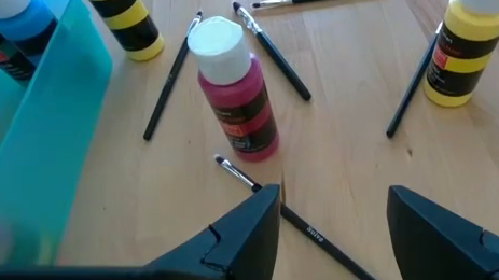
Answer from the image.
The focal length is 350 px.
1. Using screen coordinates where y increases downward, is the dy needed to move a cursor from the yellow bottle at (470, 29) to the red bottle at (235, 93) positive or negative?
Positive
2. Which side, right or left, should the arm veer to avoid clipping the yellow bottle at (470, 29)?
Left
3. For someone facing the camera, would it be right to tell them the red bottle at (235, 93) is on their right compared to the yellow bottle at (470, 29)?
Yes
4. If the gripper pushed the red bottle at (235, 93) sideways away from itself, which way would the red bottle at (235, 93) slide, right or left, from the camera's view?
Left
